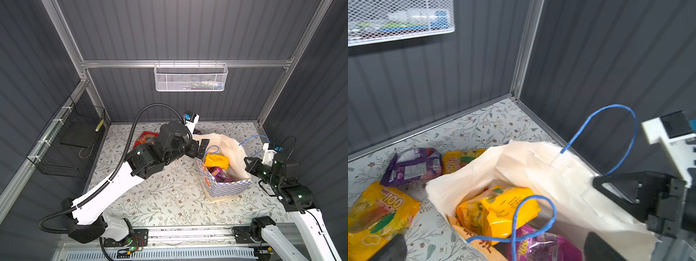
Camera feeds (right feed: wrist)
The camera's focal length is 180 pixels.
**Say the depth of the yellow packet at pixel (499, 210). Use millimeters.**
about 349 millimetres

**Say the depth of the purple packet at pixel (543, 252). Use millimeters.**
about 387 millimetres

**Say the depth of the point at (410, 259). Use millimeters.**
about 373 millimetres

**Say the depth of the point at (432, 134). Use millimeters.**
about 624 millimetres

